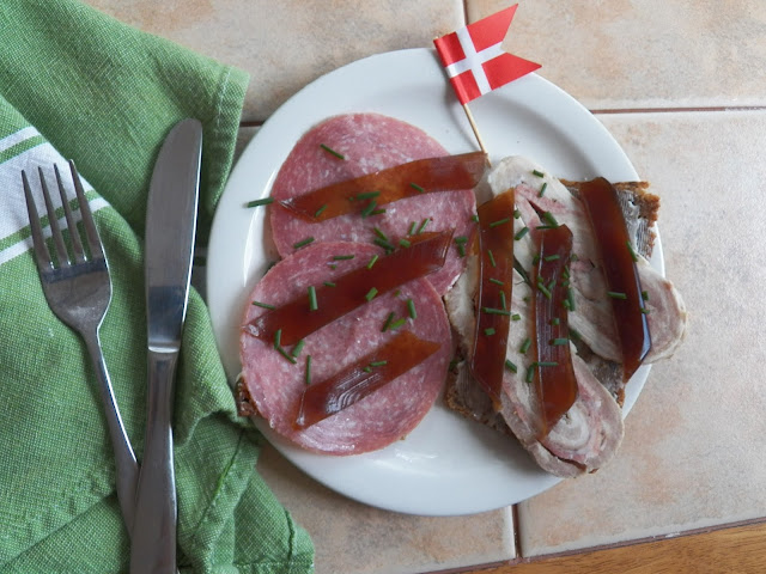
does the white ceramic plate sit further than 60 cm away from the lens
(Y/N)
N

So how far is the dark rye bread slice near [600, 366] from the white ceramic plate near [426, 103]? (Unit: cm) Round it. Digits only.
14

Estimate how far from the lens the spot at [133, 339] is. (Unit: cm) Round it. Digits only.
39

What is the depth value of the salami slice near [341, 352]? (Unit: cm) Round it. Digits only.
40

